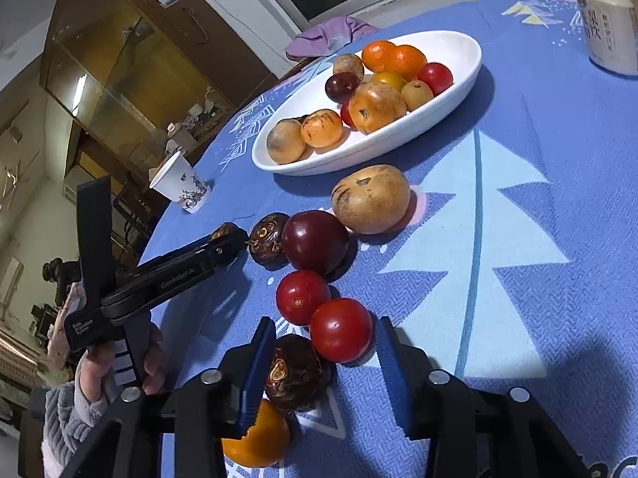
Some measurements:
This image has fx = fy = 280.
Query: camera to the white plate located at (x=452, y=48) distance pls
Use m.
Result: Maybe 0.207 m.
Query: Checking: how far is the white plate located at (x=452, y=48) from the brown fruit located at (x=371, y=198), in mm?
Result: Around 216 mm.
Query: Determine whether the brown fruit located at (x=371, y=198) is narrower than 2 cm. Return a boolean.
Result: False
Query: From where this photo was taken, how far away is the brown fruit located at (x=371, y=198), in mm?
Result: Looks like 145 mm.
